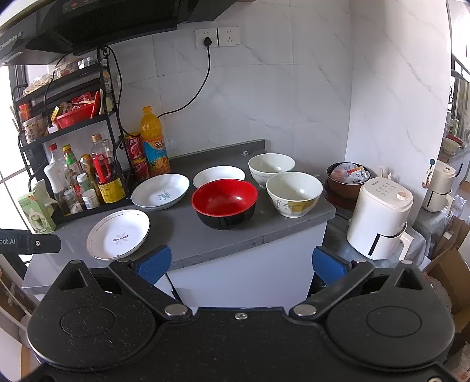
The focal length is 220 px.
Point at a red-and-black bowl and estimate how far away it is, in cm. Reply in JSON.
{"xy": [225, 203], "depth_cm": 59.8}
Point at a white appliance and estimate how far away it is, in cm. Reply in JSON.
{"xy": [379, 217], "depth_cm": 61.0}
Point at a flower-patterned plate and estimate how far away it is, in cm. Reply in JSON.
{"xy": [118, 234], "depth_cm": 53.6}
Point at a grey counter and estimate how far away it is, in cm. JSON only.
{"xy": [182, 232], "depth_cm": 54.8}
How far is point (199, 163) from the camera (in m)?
0.895
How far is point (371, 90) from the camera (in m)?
0.876
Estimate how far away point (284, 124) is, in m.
0.969
